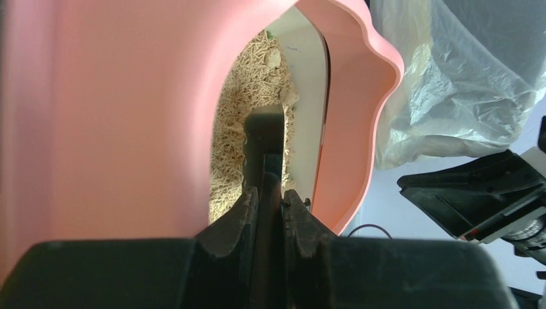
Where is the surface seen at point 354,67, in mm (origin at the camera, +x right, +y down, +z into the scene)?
(79, -86, 269)

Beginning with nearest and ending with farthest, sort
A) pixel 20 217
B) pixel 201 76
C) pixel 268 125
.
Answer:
1. pixel 201 76
2. pixel 20 217
3. pixel 268 125

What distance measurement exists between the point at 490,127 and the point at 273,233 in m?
0.265

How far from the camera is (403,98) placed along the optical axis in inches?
10.01

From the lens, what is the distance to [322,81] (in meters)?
0.310

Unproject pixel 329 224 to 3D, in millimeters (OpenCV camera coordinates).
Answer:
(64, 76, 313)

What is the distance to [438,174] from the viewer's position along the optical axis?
0.312m

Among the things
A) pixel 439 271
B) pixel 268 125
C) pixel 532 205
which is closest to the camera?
pixel 439 271

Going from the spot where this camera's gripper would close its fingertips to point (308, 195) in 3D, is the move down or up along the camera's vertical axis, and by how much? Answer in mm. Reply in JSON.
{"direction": "down", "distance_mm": 30}

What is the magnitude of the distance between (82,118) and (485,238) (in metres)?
0.367

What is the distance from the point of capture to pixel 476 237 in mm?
299

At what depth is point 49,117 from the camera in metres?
0.100

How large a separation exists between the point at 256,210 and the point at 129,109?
60mm

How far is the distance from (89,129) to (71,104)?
12 mm

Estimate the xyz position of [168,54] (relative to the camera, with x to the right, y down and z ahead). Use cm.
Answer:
(-3.1, -3.0, 8.2)

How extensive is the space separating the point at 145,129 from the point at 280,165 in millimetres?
98

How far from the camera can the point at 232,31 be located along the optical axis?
0.262ft

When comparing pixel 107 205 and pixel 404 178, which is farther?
pixel 404 178

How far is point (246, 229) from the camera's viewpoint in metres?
0.087

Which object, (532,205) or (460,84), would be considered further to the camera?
(532,205)

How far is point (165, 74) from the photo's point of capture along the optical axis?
8.3 centimetres

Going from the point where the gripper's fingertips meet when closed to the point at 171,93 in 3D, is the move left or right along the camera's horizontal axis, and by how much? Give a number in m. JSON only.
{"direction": "left", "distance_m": 0.028}

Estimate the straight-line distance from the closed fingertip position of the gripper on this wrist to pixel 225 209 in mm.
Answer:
166

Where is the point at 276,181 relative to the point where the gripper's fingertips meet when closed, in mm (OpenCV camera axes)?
(4, -4, 8)

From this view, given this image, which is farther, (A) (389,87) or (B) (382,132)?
(B) (382,132)

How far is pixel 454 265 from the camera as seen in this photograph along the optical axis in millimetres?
32

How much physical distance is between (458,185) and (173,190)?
30.9 cm
